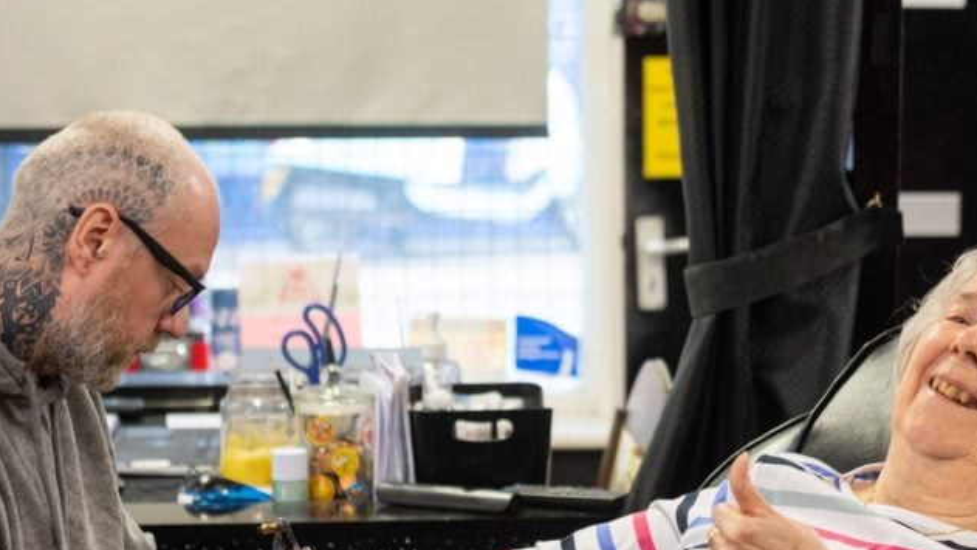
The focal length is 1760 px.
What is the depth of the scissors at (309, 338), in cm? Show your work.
Opposite edges: (331, 307), (284, 363)
True span across the view ≈ 12.2 cm
Apparent span = √((331 − 284)² + (363 − 307)²) = 73 px
Depth = focal length × true span / apparent span = 1760 × 12.2 / 73 = 294.1 cm
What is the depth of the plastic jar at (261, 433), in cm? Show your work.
Opposite edges: (270, 374), (264, 491)
True span across the view ≈ 18.6 cm
Apparent span = √((270 − 264)² + (491 − 374)²) = 117 px
Depth = focal length × true span / apparent span = 1760 × 18.6 / 117 = 279.8 cm
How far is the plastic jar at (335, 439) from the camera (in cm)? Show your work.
Opposite edges: (329, 383), (339, 509)
True span across the view ≈ 18.8 cm
Apparent span = √((339 − 329)² + (509 − 383)²) = 126 px
Depth = focal length × true span / apparent span = 1760 × 18.8 / 126 = 262.6 cm
